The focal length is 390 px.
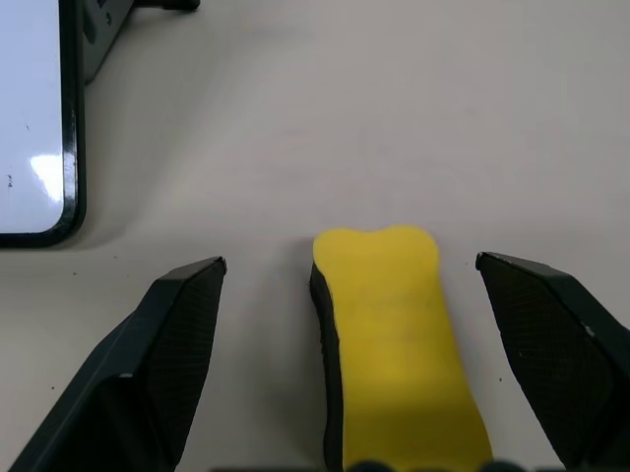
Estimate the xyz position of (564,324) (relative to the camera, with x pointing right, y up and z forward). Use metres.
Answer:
(0.045, -0.016, 0.068)

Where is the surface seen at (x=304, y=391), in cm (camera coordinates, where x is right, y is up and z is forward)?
(-0.1, -4.6, 11.3)

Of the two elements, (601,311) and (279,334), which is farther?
(279,334)

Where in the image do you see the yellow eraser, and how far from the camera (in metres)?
(400, 344), 0.104 metres

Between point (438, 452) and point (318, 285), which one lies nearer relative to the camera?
point (438, 452)

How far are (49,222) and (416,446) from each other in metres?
0.129

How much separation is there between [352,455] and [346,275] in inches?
1.84

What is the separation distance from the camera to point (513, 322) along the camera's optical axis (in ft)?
0.284

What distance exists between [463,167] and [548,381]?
0.356ft

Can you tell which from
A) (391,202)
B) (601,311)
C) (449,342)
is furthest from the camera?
(391,202)

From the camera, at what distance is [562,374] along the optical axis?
0.226ft

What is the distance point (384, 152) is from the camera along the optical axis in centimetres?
16.7

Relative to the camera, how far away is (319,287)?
4.68 inches

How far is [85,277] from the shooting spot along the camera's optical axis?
127mm

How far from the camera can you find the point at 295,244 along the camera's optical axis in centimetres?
14.0

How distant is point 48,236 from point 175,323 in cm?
8.8

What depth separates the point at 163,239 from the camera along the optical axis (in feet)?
0.447

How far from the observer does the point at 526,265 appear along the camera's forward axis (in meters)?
0.085
